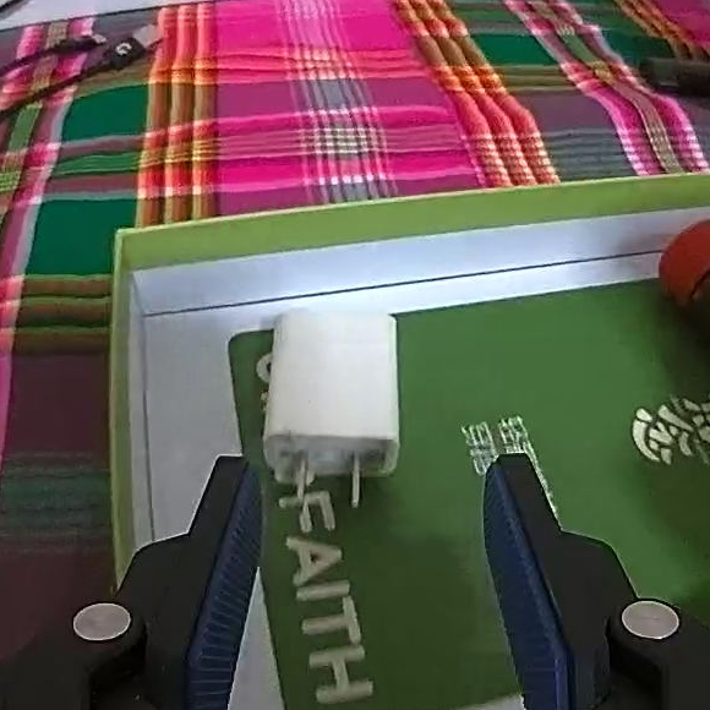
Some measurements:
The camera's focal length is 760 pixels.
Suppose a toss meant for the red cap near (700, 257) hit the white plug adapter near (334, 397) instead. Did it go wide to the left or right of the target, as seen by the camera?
Left.
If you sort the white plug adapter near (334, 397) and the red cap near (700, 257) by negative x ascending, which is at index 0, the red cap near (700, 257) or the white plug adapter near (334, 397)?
The red cap.
